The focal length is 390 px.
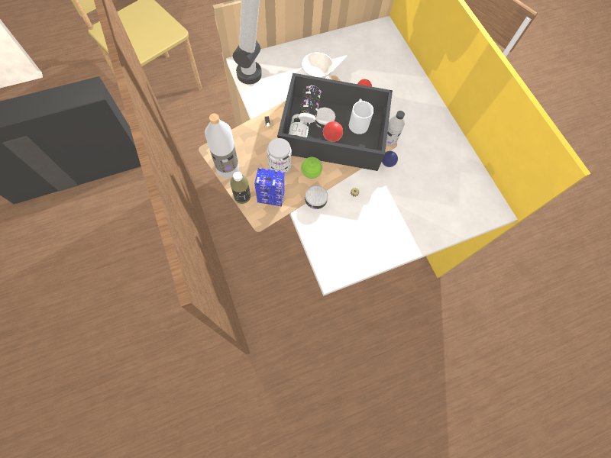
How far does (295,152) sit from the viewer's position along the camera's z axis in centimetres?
152.7

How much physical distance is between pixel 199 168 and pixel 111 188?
547 millimetres

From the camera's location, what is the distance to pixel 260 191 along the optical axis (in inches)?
54.29

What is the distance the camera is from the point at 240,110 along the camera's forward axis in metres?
2.065

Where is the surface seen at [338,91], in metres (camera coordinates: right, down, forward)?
(0.134, -0.556, 1.584)

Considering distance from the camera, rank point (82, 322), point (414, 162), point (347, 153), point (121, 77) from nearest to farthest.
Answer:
point (121, 77) < point (347, 153) < point (414, 162) < point (82, 322)

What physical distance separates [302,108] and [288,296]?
44.17 inches

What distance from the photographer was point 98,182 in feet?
7.956

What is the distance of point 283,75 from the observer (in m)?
1.703

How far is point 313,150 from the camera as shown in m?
1.495

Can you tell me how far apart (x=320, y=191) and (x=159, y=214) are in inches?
28.67

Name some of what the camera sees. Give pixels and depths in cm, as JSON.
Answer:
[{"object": "bottle", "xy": [240, 188], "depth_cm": 136.0}, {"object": "bowl", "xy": [318, 65], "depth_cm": 172.3}, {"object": "can", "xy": [316, 197], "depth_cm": 145.3}]

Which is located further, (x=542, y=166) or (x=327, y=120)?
(x=327, y=120)

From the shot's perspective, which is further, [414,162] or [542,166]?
[414,162]

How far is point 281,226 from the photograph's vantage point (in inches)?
93.52

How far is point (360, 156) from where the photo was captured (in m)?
1.472

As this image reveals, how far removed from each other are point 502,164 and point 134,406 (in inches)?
79.98

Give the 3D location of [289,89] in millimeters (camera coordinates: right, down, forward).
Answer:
(-61, -540, 1522)
